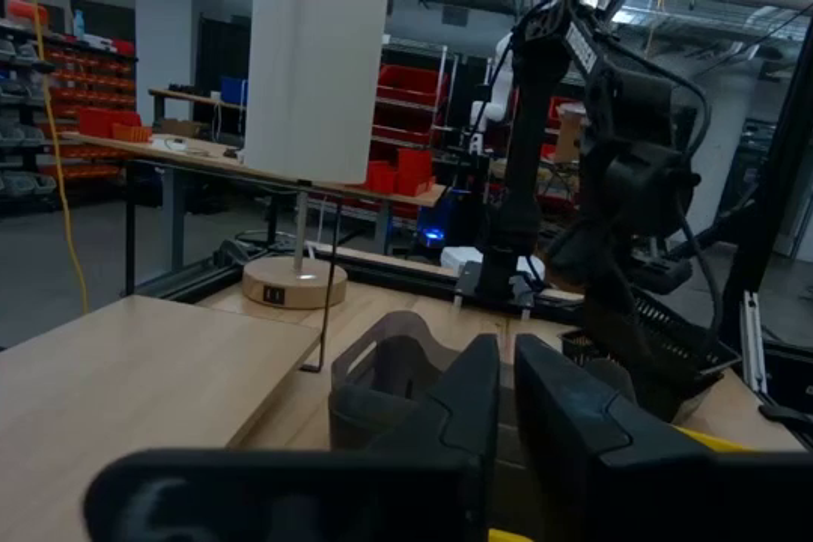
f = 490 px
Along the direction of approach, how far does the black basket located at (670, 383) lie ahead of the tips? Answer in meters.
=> about 0.332 meters
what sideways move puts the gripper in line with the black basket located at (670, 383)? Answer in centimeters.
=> right: 19.4 centimeters
